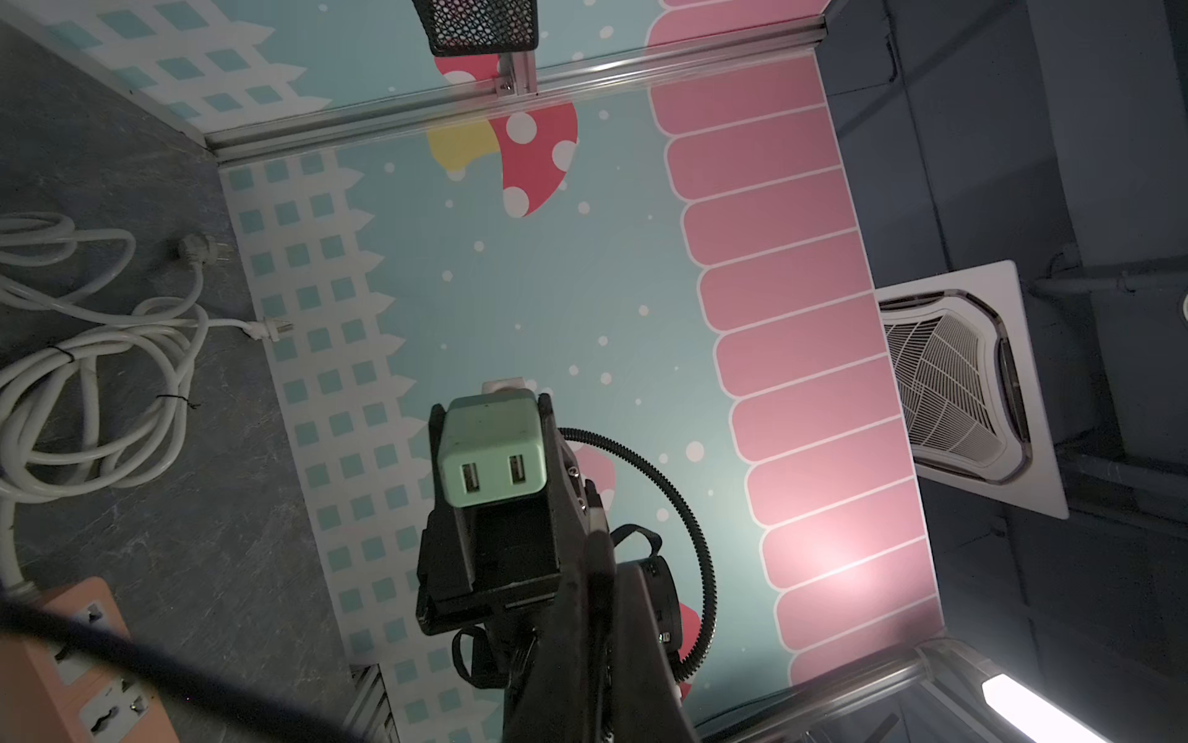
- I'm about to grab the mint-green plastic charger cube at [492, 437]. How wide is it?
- about 1.6 in
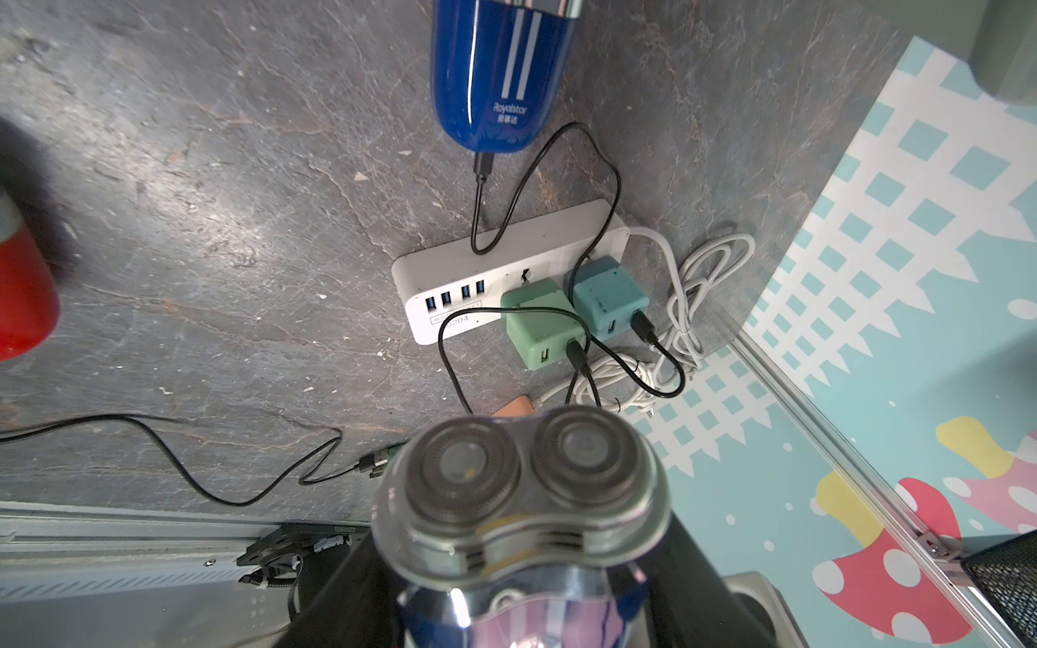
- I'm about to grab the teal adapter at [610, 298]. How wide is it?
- about 1.7 in
